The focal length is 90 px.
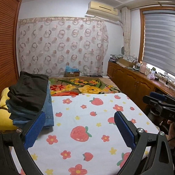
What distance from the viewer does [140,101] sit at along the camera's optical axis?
1.40m

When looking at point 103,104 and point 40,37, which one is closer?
point 103,104

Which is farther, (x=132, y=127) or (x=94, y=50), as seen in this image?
(x=94, y=50)

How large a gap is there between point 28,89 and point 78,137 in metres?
0.26

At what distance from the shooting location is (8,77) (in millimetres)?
685

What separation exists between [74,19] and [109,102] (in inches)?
79.01

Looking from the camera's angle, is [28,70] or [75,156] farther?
[28,70]

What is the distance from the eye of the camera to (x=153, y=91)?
1.13 m

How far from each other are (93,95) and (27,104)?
1.305 feet

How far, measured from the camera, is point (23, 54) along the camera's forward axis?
5.056 feet

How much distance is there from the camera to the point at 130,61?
69.24 inches

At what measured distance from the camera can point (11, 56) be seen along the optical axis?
2.319 ft

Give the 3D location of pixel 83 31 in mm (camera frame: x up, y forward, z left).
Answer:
(1327, 1762, 66)

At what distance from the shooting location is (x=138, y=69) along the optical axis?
167.2 centimetres

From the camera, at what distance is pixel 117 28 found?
1918 mm

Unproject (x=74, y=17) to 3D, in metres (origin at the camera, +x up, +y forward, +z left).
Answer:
(1.627, 1.536, 0.264)

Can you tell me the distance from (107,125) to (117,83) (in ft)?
5.96
